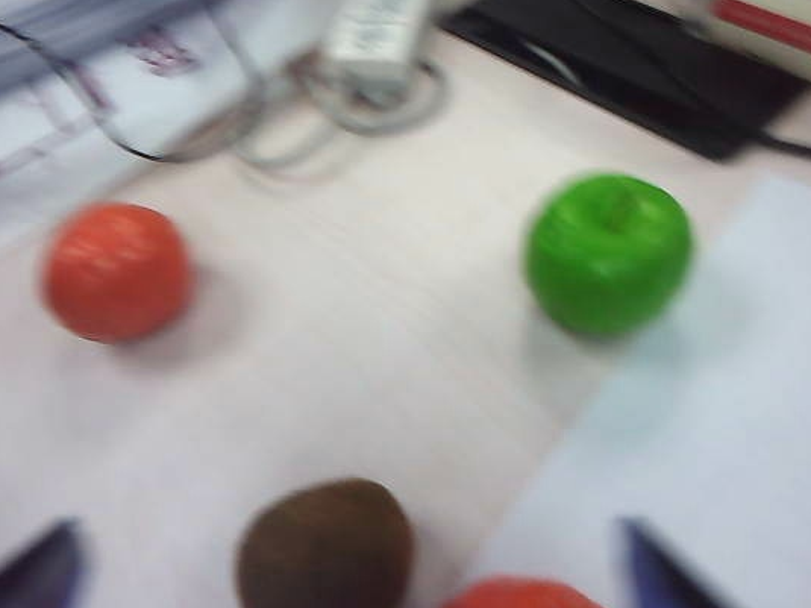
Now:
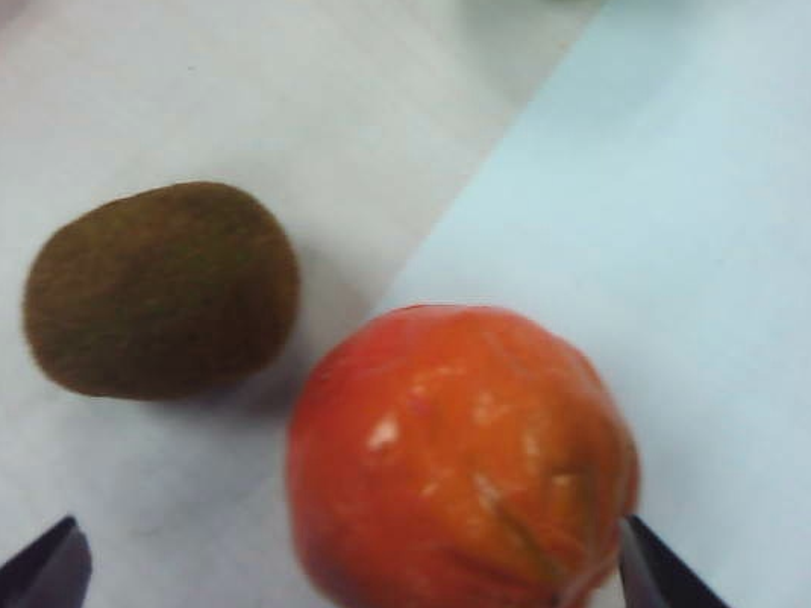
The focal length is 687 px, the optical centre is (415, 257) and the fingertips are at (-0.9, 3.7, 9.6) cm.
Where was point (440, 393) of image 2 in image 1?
out of view
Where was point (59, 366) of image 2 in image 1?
[259, 605]
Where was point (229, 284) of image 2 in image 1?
[375, 554]
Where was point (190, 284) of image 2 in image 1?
[352, 553]
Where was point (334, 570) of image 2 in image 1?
out of view
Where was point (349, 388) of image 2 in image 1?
out of view
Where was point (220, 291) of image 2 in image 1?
[368, 559]
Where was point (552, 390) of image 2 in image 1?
out of view
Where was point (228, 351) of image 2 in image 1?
[371, 602]
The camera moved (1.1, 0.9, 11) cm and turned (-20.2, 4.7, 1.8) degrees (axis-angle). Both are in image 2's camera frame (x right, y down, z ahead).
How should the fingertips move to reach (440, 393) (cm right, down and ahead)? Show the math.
Match in image 1: out of view, so can't triangulate
Depth by eye ≈ 12.9 cm
Right of the camera = (x - centre x) · depth / focal length = (440 - 415) · 12.9 / 687 = 0.5 cm
Down from the camera = (y - centre y) · depth / focal length = (393 - 257) · 12.9 / 687 = 2.6 cm
From the fingertips = (right, down, depth) - fingertips = (0.5, 2.6, 12.9) - (-0.9, 3.7, 9.6) = (1.4, -1.1, 3.3) cm
If I closed now, would that point be between the fingertips? no
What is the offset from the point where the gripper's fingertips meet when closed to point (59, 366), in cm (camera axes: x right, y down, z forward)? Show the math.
Match in image 1: (259, 605)
Lens distortion: small
Corrected for the turn = (259, 605) rotated by (20.2, -4.7, -1.8) degrees = (224, 346)
Shift in x = 224 - 59 = 165 px
Pixels from centre = 224 - 415 = -191 px
Depth = (focal length · move right - pixels from centre · move ahead) / shift = (687 · 1.1 - (-191) · 11) / 165 = (755.7 - (-2101)) / 165 = 2856.7 / 165 = 17.3 cm
Right of the camera = (x - centre x) · depth / focal length = (59 - 415) · 17.3 / 687 = -9.0 cm
Down from the camera = (y - centre y) · depth / focal length = (366 - 257) · 17.3 / 687 = 2.7 cm
From the fingertips = (right, down, depth) - fingertips = (-9.0, 2.7, 17.3) - (-0.9, 3.7, 9.6) = (-8.1, -1.0, 7.7) cm
If I closed now, would that point be between the fingertips? no
